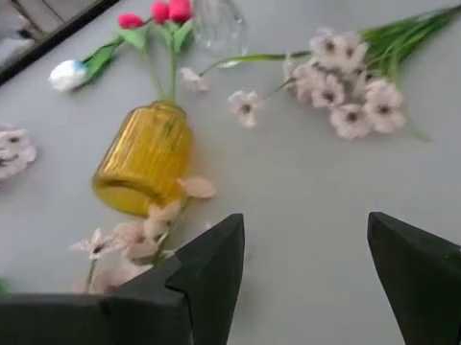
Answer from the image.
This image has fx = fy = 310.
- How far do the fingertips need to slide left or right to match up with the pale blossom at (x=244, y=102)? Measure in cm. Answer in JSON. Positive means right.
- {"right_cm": -3.7}
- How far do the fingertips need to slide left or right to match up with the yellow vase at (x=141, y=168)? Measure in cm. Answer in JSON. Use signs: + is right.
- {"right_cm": -10.7}
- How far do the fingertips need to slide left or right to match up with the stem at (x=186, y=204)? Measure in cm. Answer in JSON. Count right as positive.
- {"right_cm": -8.3}
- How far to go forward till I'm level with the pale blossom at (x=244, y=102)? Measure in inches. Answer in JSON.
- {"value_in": 7.0}
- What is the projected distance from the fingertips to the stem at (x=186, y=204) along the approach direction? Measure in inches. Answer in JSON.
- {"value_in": 5.3}
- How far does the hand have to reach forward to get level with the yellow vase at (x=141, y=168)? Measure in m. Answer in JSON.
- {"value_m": 0.116}
